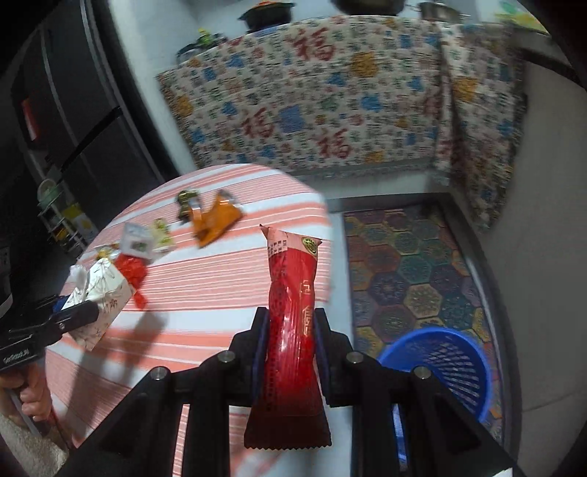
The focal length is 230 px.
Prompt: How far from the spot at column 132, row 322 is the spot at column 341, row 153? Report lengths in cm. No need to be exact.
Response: 79

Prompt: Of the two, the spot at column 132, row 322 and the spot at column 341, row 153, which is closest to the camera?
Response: spot at column 132, row 322

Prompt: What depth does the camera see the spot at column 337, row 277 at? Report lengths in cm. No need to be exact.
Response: 79

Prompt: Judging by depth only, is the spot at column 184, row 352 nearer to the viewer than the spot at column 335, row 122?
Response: Yes

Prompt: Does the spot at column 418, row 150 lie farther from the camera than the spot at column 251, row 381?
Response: Yes

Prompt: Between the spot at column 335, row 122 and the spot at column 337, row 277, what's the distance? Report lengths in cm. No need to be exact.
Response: 55

